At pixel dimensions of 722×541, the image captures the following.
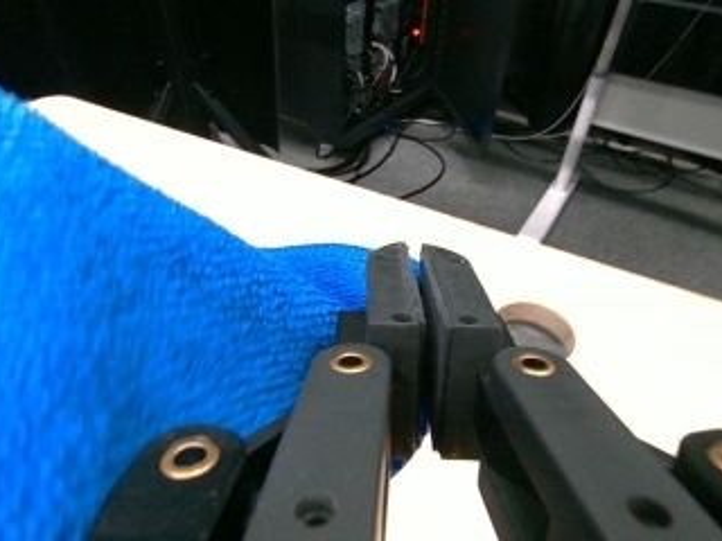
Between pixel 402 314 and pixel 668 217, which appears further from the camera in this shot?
pixel 668 217

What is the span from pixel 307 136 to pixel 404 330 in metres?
1.761

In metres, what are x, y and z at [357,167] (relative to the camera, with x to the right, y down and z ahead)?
(-0.010, -0.345, 1.649)

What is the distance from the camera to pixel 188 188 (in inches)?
15.89

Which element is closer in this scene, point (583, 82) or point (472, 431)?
point (472, 431)

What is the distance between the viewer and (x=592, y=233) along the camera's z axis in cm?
139.7

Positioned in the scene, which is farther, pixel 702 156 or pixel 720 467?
pixel 702 156

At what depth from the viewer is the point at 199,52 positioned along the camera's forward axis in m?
1.342

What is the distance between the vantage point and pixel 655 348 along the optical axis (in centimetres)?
28.4

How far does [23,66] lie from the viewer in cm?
115.6

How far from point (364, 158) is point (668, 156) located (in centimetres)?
106.7

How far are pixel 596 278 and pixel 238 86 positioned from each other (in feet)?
4.212

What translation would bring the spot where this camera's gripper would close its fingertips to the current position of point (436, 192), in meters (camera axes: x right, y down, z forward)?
(0.230, -0.254, 1.443)

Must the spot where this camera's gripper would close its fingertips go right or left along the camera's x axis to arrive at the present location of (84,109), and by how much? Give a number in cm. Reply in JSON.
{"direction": "left", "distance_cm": 29.7}

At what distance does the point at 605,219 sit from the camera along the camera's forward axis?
1.447 metres

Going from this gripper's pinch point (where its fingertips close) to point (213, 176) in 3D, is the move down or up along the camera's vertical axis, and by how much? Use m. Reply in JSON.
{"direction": "up", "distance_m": 0.086}

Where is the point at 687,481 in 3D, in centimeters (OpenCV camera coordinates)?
(3.7, 2.4, 5.4)

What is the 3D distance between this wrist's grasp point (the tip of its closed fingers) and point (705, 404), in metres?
0.233

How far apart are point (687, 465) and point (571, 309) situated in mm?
269

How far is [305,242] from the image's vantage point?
13.95 inches

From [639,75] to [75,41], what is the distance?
5.280 feet

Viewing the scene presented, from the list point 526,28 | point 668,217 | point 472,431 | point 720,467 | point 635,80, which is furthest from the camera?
point 526,28

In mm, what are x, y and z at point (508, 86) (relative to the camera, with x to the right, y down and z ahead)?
(547, -679, 1791)

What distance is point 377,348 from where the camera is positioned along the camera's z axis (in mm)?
80

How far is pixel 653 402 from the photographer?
0.256m

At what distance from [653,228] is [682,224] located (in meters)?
0.101

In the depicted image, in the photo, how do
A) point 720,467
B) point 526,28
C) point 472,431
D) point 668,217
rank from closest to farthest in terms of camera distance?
point 720,467
point 472,431
point 668,217
point 526,28
